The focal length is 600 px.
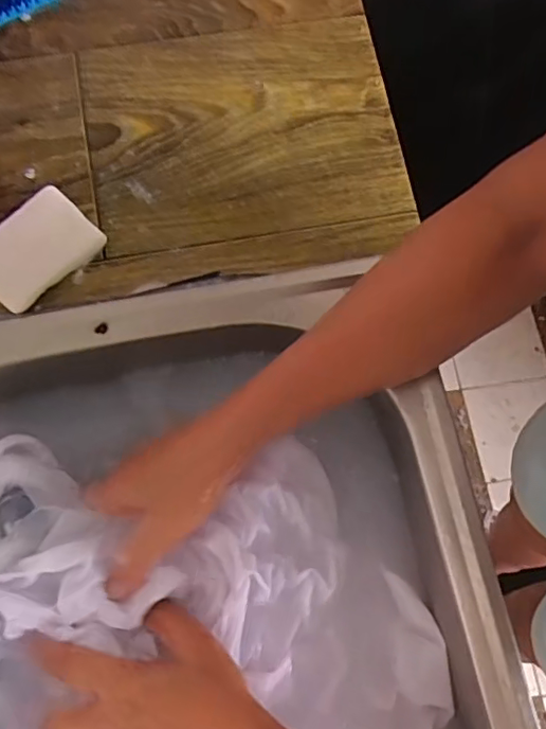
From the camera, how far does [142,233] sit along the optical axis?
419mm

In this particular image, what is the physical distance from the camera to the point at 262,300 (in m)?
0.403

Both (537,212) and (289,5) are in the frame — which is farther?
(289,5)

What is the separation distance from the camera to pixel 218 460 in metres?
0.358

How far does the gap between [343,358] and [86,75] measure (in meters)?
0.295

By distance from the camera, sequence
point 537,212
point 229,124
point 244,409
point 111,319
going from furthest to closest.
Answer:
point 229,124 → point 111,319 → point 244,409 → point 537,212

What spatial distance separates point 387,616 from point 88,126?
1.304ft

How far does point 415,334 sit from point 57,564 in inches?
9.91

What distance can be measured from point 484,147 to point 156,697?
0.722 m

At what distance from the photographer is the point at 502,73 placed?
736 mm

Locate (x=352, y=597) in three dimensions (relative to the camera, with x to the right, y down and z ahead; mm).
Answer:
(53, 154, 385)

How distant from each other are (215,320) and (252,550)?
15.3 cm

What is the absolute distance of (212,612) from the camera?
0.369m

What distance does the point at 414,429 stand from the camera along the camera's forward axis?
14.82 inches

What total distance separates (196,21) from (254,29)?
0.146 ft

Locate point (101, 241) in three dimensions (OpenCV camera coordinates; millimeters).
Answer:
(-114, -80, 406)

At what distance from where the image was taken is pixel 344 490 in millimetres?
406

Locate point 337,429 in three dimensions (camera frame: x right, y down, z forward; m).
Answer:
(0.044, 0.046, 0.412)

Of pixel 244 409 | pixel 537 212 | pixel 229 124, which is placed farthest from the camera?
pixel 229 124

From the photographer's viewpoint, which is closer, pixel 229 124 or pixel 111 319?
pixel 111 319

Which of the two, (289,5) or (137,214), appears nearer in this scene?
(137,214)

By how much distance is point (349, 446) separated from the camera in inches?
16.21

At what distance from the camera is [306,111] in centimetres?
45.8
